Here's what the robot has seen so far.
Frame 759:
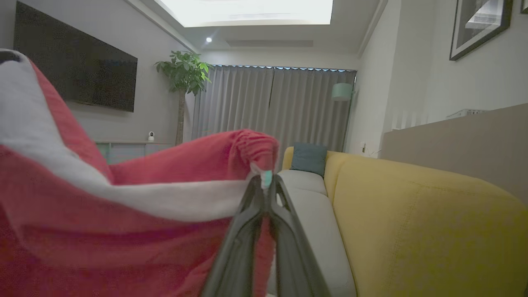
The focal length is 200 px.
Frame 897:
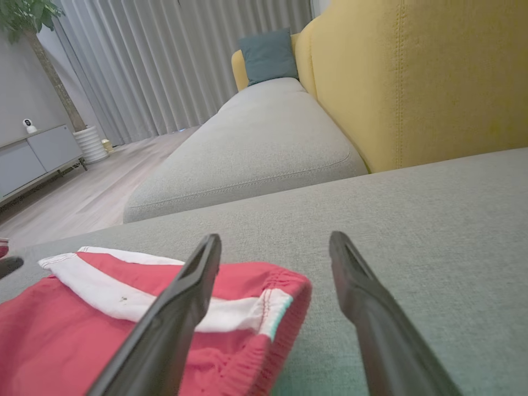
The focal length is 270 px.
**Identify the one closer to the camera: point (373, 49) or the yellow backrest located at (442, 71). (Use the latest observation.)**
the yellow backrest located at (442, 71)

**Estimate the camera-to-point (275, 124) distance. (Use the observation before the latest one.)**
about 3.79 m

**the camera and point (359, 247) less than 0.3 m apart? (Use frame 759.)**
nope

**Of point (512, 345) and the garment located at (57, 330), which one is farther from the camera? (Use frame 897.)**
the garment located at (57, 330)

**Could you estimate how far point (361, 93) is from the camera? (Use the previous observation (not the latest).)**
about 2.80 m

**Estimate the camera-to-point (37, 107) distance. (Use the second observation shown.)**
about 2.85 m

